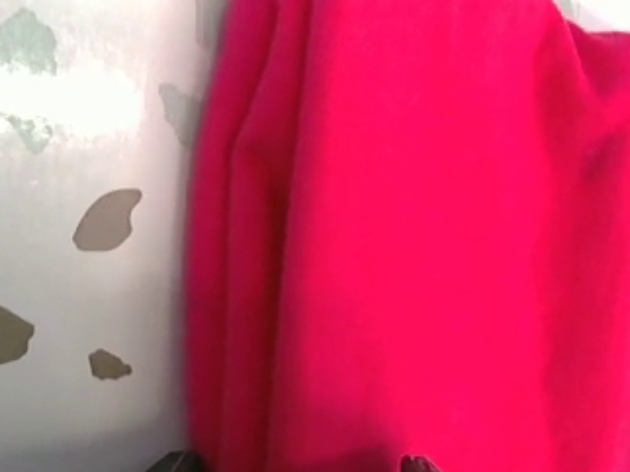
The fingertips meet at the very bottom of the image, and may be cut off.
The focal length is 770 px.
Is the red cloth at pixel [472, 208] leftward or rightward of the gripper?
right
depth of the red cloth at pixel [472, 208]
160 mm
